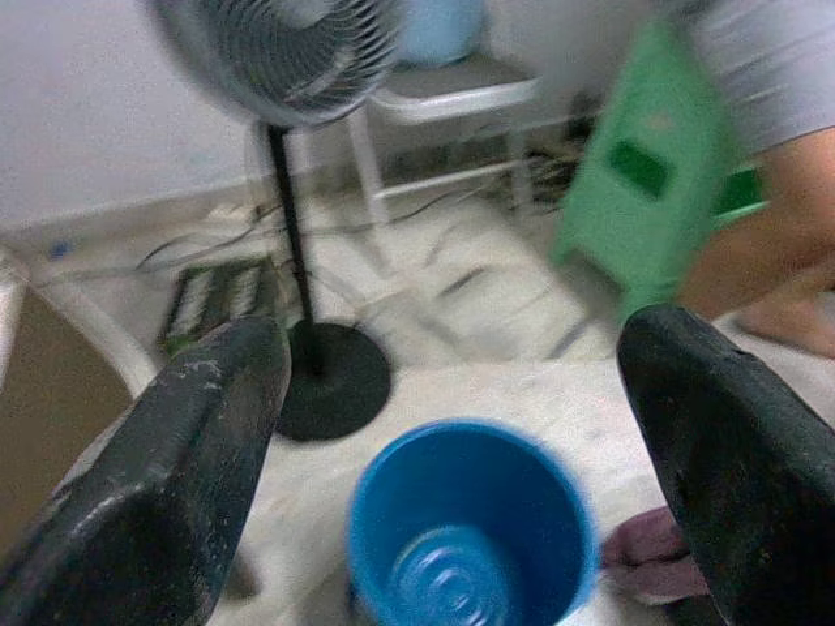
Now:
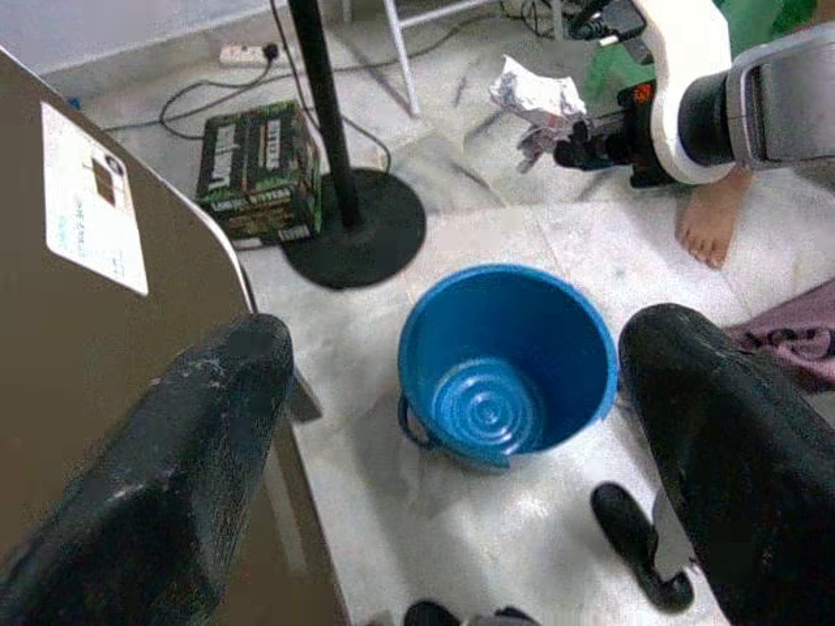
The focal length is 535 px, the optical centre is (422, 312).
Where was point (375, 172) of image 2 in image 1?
[342, 327]
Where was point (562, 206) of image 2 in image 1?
[534, 364]
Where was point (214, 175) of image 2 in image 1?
[178, 320]
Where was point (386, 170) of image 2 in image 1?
[355, 325]
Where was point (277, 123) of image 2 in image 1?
[246, 276]
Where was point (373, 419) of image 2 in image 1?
[321, 598]
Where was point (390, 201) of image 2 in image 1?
[359, 354]
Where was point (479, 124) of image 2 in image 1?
[451, 284]
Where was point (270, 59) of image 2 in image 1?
[259, 218]
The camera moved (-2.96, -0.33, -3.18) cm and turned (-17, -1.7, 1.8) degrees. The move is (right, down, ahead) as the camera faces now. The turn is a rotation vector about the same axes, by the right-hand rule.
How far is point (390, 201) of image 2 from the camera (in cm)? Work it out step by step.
In image 1: (359, 354)
Lens distortion: small
Without the rotation = (359, 354) rotated by (17, 1.7, -1.8) degrees = (373, 195)
Disparity in x = 373 − 390 = -17 px
Pixels from centre = 373 − 422 = -49 px
Depth = (focal length × move right − pixels from centre × move ahead) / disparity = (535 × (-2.96) − (-49) × (-3.18)) / (-17) = (-1583.6 − 155.82) / (-17) = -1739.42 / (-17) = 102.3 cm
